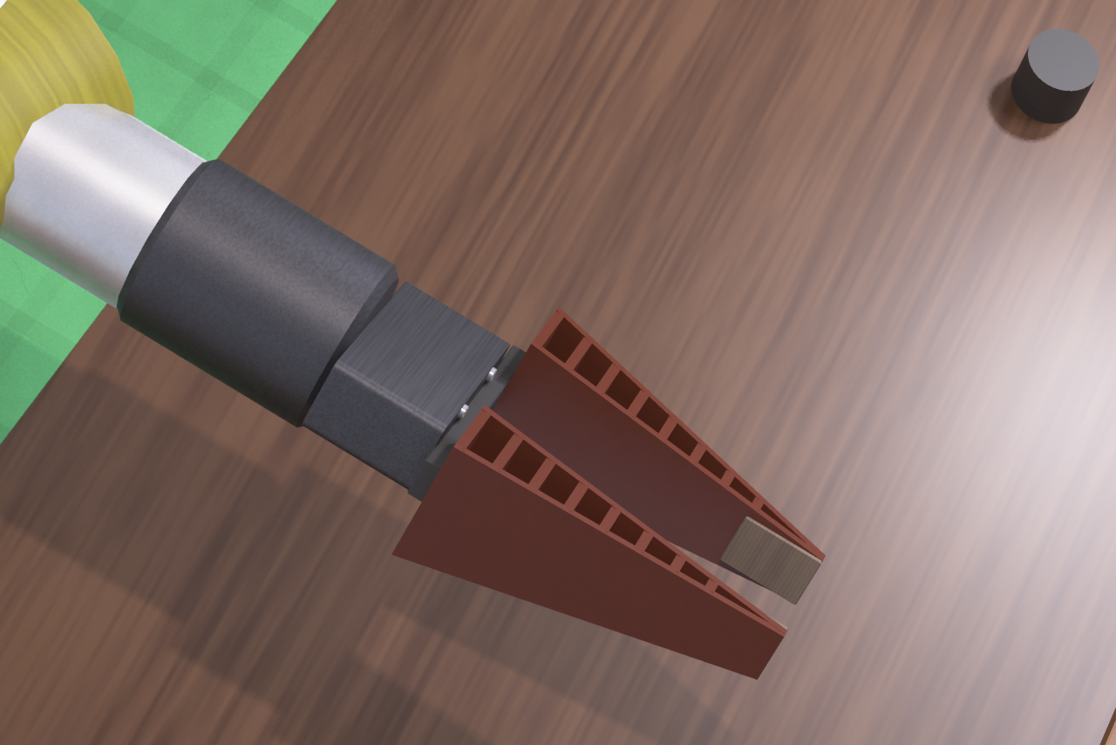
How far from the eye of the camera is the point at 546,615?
62.95 inches

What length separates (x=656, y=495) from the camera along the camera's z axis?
145.1cm

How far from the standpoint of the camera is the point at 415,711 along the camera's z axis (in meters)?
1.571

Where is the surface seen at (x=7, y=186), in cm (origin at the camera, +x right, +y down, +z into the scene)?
(-16.8, -5.7, 140.7)

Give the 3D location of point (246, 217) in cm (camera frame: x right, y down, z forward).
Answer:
(-9.5, -4.7, 140.7)

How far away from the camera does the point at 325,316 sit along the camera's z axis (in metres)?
1.400

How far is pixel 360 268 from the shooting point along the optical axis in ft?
4.628

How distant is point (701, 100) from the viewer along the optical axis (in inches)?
67.69

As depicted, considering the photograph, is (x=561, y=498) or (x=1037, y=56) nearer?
(x=561, y=498)

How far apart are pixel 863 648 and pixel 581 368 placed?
20.0 cm

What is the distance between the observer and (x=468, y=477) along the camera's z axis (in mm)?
1364

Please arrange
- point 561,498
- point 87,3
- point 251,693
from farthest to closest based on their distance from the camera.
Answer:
point 87,3
point 251,693
point 561,498

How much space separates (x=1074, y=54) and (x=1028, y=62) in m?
0.019

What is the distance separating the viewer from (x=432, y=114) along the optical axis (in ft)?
5.554

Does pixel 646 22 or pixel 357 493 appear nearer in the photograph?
pixel 357 493

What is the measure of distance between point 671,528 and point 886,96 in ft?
1.094

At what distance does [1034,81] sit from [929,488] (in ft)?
0.571

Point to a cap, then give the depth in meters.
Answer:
[1055,76], 1.728 meters
